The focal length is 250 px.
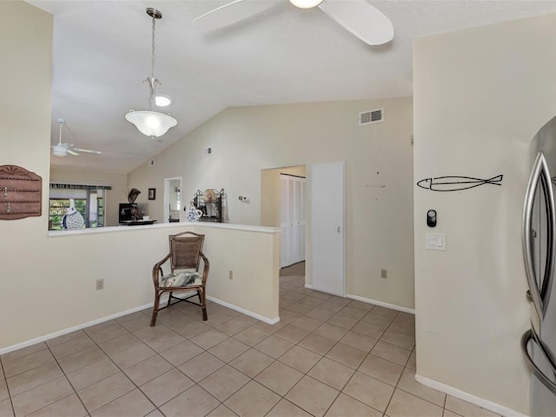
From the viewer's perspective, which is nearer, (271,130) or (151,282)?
(151,282)

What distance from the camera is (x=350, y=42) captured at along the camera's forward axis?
7.35 feet

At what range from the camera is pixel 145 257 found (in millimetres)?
3219

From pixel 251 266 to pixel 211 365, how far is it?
3.81 ft

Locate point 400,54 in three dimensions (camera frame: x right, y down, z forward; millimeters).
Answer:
(1117, -1411, 2332)

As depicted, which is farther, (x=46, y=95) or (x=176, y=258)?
(x=176, y=258)

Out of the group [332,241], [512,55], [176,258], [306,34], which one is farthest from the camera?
[332,241]

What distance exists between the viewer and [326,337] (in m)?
2.60

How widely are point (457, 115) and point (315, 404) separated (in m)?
2.25

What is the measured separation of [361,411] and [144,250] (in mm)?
2839

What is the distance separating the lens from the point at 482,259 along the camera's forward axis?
5.72 ft

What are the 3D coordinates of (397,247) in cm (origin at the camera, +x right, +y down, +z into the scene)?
(157, 51, 336)

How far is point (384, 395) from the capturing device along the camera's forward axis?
181 cm

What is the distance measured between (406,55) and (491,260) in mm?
1876

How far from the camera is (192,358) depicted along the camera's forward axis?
2202mm

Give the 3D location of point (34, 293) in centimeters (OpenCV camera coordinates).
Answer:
(-228, 80, 236)

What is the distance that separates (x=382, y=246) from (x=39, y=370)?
3.71m

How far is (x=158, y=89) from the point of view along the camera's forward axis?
4.00 m

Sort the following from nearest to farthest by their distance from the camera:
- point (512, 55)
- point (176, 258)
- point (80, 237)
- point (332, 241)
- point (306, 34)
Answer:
1. point (512, 55)
2. point (306, 34)
3. point (80, 237)
4. point (176, 258)
5. point (332, 241)

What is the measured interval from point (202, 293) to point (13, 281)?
1.66 meters

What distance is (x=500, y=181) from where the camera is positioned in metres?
1.69

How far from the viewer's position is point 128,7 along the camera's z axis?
2259 mm

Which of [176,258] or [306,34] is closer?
[306,34]
